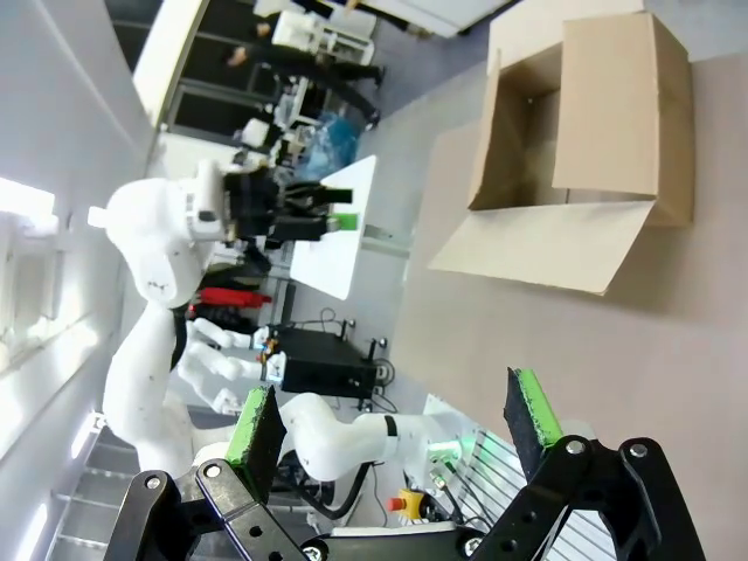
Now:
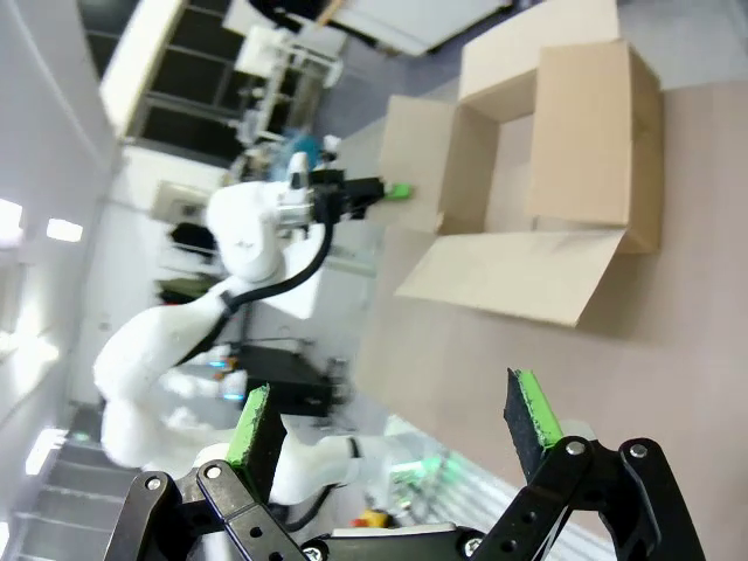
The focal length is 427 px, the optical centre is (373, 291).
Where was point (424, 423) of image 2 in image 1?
[459, 400]
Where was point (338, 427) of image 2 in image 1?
[379, 407]
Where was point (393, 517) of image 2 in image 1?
[430, 496]
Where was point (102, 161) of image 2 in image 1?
[138, 150]
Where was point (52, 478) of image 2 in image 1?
[91, 461]
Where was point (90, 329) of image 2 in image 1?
[131, 313]
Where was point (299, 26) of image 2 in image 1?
[330, 10]
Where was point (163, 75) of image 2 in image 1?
[193, 62]
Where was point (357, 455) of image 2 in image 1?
[393, 433]
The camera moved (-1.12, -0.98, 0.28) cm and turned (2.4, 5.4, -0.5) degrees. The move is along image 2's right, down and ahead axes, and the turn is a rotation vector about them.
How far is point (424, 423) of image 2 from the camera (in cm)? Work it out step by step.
In image 1: (459, 400)
Lens distortion: small
With the camera's turn undone = (459, 400) rotated by (-2.4, -5.4, 0.5) degrees = (418, 418)
Disparity in x = 418 - 424 = -6 px, too small to triangulate
Estimated depth ≈ 78.4 cm
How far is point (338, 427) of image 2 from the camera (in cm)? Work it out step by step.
In image 1: (379, 407)
Lens distortion: small
With the camera's turn undone = (379, 407) rotated by (-2.4, -5.4, 0.5) degrees = (337, 427)
Disparity in x = 337 - 338 = -1 px, too small to triangulate
Estimated depth ≈ 290.8 cm
